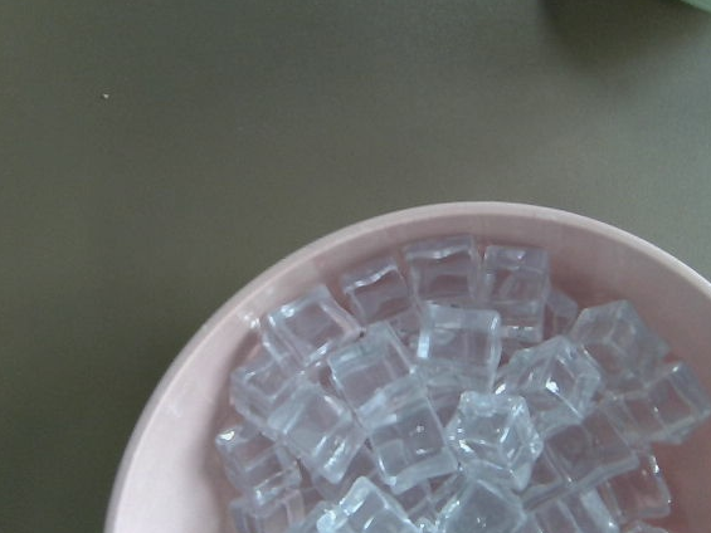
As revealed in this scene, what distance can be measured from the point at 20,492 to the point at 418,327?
186 millimetres

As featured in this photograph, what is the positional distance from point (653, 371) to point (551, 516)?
6.0cm

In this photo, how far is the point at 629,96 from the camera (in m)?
0.258

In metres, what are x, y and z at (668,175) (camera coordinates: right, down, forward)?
(0.140, -0.041, 0.259)

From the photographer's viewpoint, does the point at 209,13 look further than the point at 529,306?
Yes

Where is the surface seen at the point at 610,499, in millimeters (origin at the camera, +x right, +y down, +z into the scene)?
(90, 82, 204)

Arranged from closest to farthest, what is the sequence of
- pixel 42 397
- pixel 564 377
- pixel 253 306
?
pixel 253 306, pixel 564 377, pixel 42 397

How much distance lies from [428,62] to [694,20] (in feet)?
0.401

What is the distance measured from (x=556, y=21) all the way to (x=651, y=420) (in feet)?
0.565

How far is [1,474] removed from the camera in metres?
0.244

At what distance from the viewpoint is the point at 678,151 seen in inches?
10.20

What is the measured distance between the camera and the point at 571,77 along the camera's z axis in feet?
0.843

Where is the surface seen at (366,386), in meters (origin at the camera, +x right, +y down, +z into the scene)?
(0.004, 0.040, 0.192)

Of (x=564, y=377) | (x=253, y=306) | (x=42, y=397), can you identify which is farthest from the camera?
(x=42, y=397)

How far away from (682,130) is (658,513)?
16.3 centimetres

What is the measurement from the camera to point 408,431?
194 millimetres

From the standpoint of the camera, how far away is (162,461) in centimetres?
17.1

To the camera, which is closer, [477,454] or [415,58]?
[477,454]

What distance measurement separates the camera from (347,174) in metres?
0.252

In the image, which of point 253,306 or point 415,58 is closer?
point 253,306

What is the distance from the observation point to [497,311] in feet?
0.622

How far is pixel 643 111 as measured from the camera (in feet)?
0.848

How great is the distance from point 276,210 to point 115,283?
7.5 centimetres
